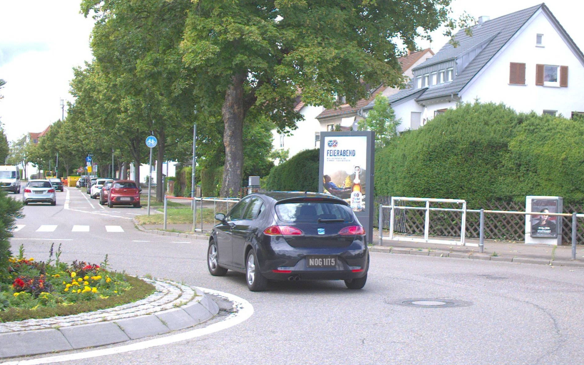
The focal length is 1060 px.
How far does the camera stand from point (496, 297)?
1524 cm

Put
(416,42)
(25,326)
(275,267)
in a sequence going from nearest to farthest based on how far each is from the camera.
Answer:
(25,326), (275,267), (416,42)

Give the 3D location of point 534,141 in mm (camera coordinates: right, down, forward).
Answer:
(5788, -963, 25402)

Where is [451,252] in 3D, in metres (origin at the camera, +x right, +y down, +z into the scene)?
(3.41, 1.48, 22.79)

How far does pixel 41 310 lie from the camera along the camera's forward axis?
11.0 metres

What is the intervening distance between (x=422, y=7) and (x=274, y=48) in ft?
25.9

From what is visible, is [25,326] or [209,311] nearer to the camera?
[25,326]

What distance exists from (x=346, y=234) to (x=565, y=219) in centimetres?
783

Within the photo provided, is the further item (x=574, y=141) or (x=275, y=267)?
(x=574, y=141)

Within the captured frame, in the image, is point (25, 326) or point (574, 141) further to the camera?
point (574, 141)

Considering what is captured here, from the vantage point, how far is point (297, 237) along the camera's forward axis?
14980 mm

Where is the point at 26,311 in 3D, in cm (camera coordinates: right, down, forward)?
(-275, 132, 1102)

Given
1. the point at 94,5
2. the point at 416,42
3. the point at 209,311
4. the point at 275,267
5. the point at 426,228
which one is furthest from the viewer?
the point at 416,42

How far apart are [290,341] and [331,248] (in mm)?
4014

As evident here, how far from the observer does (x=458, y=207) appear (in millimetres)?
26347

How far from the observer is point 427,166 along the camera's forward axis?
2665 centimetres

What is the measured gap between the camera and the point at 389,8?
37.0m

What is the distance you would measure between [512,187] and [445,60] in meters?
44.8

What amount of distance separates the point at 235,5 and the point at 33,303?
2183 centimetres

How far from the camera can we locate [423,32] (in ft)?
123

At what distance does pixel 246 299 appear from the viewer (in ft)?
47.9

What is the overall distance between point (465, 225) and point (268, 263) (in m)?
12.2

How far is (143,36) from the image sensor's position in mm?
37029
